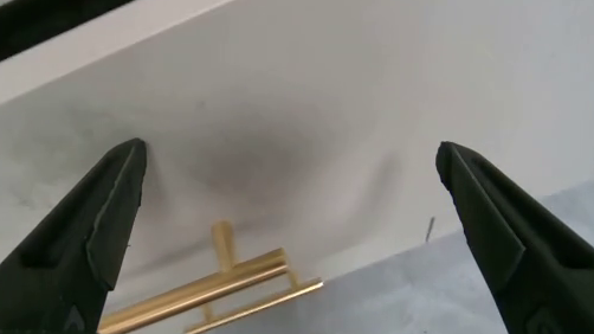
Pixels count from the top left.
- Point <374, 296>: more than 100 cm from the lens or not? (Y/N)
= N
- From where this photo was taken, how far away is point <443, 299>? In cm, please. Leave out the unit.
= 59.3
- Camera distance of point <486, 325>? In cm, please. Leave out the unit.
= 56.5
- Distance of point <443, 299> relative to point <459, 328>? In cm, please. Leave out the unit.
= 4.4
- Tell me if point <452, 288> is beyond 30 cm from the camera. (Y/N)
= Y
- What depth does the camera see point <459, 328> at? In cm, please. Leave out the unit.
= 57.0
- I want to know how far point <456, 267> is from the camera. In cm, please. Leave out the unit.
= 61.1
- If I'm looking through this camera, how far away is point <392, 289>? In cm, please. Leave out the unit.
= 61.6
